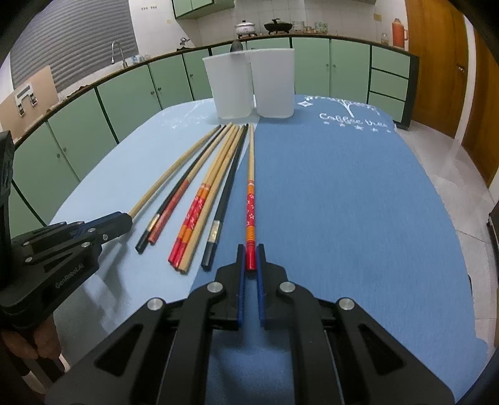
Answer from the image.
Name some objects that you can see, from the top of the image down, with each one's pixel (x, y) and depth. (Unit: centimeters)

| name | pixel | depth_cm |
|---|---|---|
| green cabinet | [282, 42] | 129.9 |
| green cabinet | [220, 50] | 158.4 |
| green cabinet | [312, 56] | 128.5 |
| green cabinet | [350, 60] | 114.6 |
| white plastic cup | [273, 70] | 24.0 |
| white plastic cup | [229, 74] | 25.8 |
| green cabinet | [169, 75] | 133.5 |
| green cabinet | [197, 76] | 165.1 |
| green cabinet | [129, 98] | 111.2 |
| green cabinet | [394, 107] | 121.4 |

